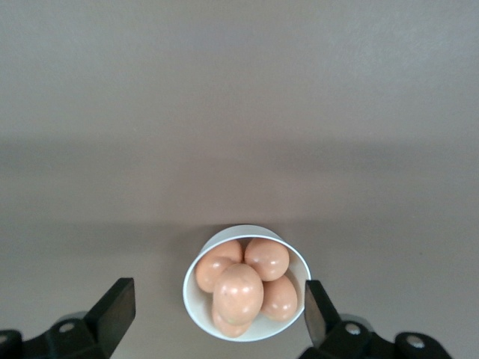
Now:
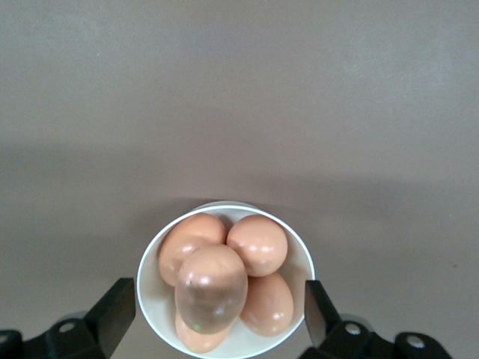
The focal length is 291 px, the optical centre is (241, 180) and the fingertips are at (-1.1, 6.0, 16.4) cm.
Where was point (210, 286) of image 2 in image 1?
[238, 294]
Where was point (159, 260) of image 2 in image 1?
[197, 274]
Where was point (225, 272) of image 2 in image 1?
[247, 284]
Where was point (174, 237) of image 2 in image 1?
[206, 258]
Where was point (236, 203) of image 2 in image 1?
[249, 228]
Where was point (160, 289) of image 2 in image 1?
[199, 295]
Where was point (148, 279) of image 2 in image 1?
[191, 288]
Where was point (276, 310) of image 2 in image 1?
[285, 302]
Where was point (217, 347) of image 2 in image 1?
[244, 332]
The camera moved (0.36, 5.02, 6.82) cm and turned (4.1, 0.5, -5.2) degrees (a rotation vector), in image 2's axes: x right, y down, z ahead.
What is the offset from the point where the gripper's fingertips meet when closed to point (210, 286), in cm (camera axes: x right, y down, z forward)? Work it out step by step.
Match in image 1: (238, 294)
Lens distortion: small
Corrected for the turn = (238, 294) rotated by (-4.1, -0.5, 5.2) degrees = (224, 318)
Parallax in y = 318 - 286 = 32 px
Pixels from centre = 318 - 180 = 138 px
Depth = (focal length · move down - pixels from centre · move ahead) / parallax = (291 · 5.02 - 138 · 6.82) / 32 = (1460.82 - 941.16) / 32 = 519.66 / 32 = 16.2 cm
Right of the camera = (x - centre x) · depth / focal length = (210 - 241) · 16.2 / 291 = -1.7 cm
Down from the camera = (y - centre y) · depth / focal length = (286 - 180) · 16.2 / 291 = 5.9 cm
Offset = (right, down, depth) - fingertips = (-1.7, 5.9, 16.2) - (-1.1, 6.0, 16.4) = (-0.6, -0.1, -0.2) cm
If I closed now, would that point be between the fingertips? yes
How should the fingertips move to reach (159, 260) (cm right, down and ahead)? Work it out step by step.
Match in image 1: (197, 274)
Lens distortion: small
Corrected for the turn = (197, 274) rotated by (-4.1, -0.5, 5.2) degrees = (184, 293)
Parallax in y = 293 - 260 = 33 px
Pixels from centre = 293 - 180 = 113 px
Depth = (focal length · move down - pixels from centre · move ahead) / parallax = (291 · 5.02 - 113 · 6.82) / 33 = (1460.82 - 770.66) / 33 = 690.16 / 33 = 20.9 cm
Right of the camera = (x - centre x) · depth / focal length = (159 - 241) · 20.9 / 291 = -5.9 cm
Down from the camera = (y - centre y) · depth / focal length = (260 - 180) · 20.9 / 291 = 5.7 cm
Offset = (right, down, depth) - fingertips = (-5.9, 5.7, 20.9) - (-1.1, 6.0, 16.4) = (-4.8, -0.3, 4.5) cm
If I closed now, would that point be between the fingertips? no
